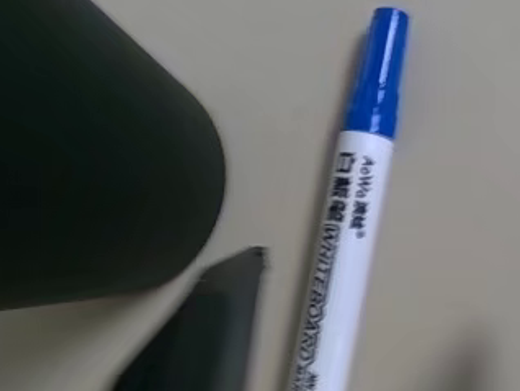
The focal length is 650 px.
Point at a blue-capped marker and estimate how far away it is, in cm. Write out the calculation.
Location: (342, 262)
Opposite edges: (310, 268), (366, 279)
Apparent span = √((366 - 310)² + (279 - 268)²) = 57 px
True span ≈ 1.4 cm
Depth = focal length · true span / apparent span = 650 · 1.4 / 57 = 16.0 cm
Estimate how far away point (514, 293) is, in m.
0.158
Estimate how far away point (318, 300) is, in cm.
15.6
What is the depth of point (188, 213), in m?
0.154
